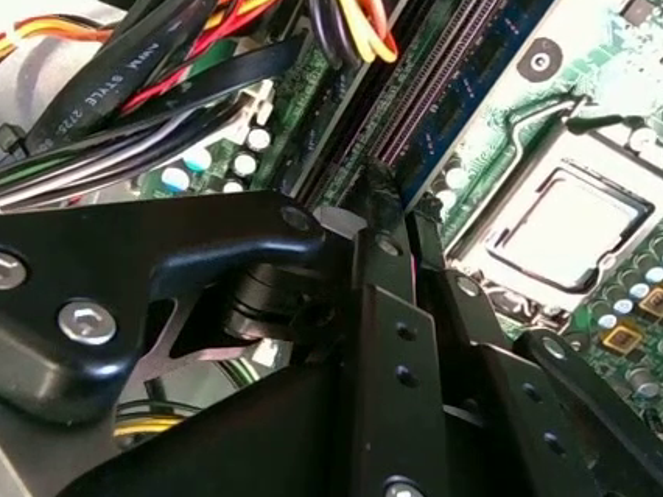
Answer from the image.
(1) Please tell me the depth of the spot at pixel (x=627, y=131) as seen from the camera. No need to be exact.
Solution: 17 centimeters
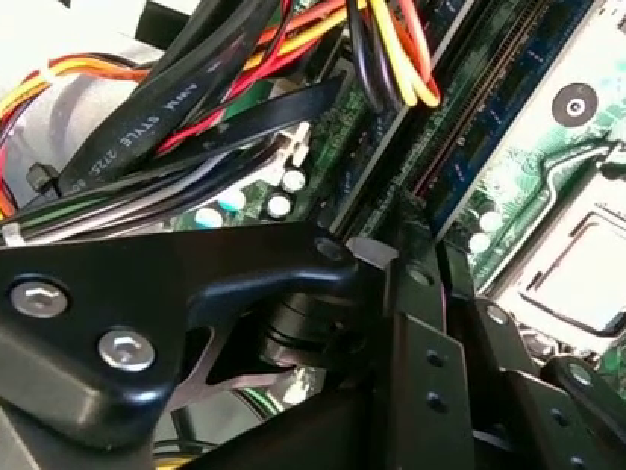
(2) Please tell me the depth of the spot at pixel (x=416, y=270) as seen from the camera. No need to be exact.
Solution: 12 centimeters
